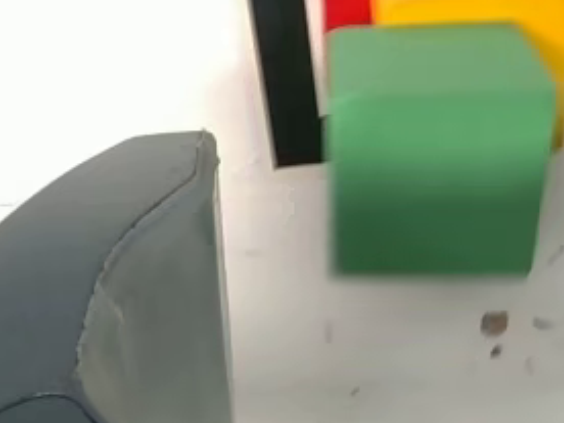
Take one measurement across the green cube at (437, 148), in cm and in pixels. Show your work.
Physical size ≈ 3.9 cm
Edges: (327, 148), (550, 148)
Size in pixels = 550 - 327 = 223 px
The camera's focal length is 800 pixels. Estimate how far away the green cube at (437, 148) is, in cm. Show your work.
Depth = focal length * physical size / size in pixels = 800 * 3.9 / 223 = 14.0 cm
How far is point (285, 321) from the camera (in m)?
0.319
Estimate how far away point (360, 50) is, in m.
0.159
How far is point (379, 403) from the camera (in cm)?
33.6
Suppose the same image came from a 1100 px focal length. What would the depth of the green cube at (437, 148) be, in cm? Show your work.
Depth = focal length * physical size / size in pixels = 1100 * 3.9 / 223 = 19.2 cm
